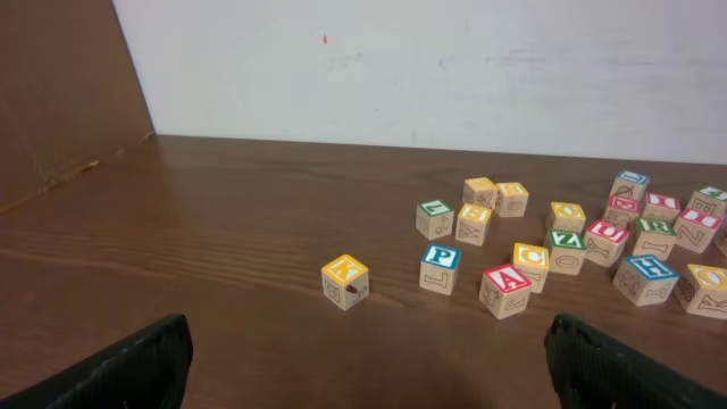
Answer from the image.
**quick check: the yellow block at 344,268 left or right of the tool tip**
Left

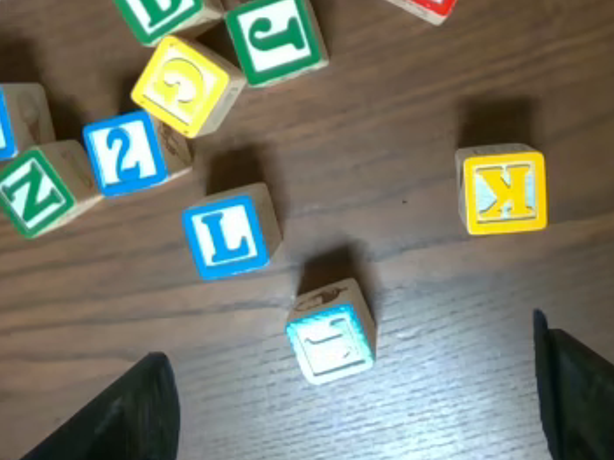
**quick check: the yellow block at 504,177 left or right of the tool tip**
Right

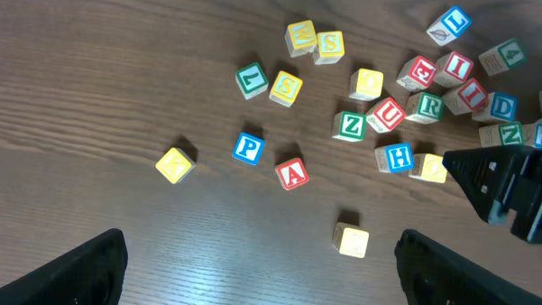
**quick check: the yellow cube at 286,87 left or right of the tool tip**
Right

